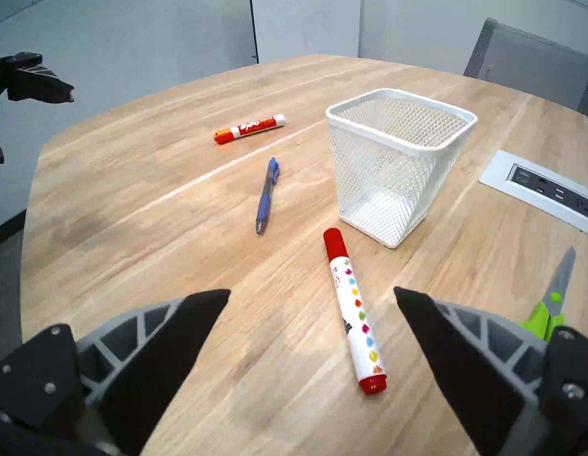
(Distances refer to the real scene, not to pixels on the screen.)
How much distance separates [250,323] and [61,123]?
6.412 ft

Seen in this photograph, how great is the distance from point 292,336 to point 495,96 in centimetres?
74.4

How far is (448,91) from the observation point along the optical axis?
580 mm

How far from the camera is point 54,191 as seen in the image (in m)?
0.361

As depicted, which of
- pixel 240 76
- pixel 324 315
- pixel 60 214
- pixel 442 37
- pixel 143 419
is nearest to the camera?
pixel 143 419

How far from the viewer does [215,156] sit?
391 millimetres

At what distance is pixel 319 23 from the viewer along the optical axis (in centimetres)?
200.1

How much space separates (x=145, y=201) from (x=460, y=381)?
0.348 metres

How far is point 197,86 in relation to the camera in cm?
68.5

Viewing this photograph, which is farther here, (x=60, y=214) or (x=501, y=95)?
(x=501, y=95)

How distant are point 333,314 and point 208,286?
0.105m

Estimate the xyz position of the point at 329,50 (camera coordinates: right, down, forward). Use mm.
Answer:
(296, -1562, 2221)

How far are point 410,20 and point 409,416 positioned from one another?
9.465ft

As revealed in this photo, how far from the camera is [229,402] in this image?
0.162 m

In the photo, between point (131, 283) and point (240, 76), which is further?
point (240, 76)

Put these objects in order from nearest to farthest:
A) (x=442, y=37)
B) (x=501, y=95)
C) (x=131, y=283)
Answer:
(x=131, y=283) < (x=501, y=95) < (x=442, y=37)

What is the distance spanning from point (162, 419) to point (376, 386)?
0.439ft

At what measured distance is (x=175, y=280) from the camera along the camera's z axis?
0.768 ft

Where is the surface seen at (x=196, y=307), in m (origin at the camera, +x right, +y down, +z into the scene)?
(-0.034, 0.028, 0.095)

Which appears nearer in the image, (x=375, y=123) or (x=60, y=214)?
(x=375, y=123)

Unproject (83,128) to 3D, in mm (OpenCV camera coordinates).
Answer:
(-464, -215, 539)

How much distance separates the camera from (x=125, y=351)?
72mm

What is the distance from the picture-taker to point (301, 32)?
1.940 metres
